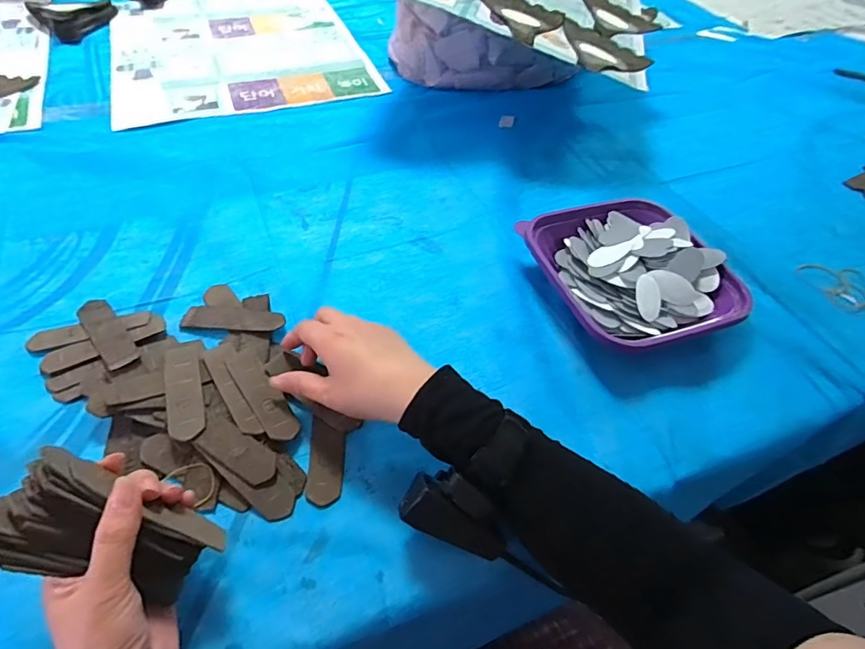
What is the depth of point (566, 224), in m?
0.48
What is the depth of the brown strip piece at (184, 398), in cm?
39.6
